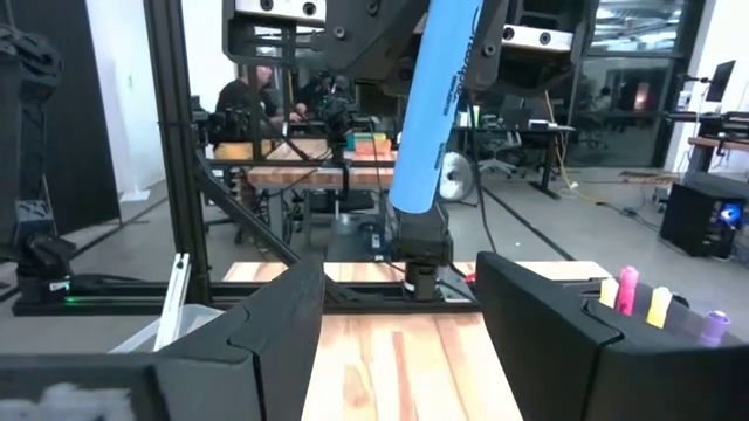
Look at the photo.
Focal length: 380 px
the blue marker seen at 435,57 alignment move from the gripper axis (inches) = 0.4 right / 2.3 up
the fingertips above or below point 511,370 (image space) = above
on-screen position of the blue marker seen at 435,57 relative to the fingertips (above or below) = above
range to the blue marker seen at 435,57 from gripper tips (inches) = 2.7
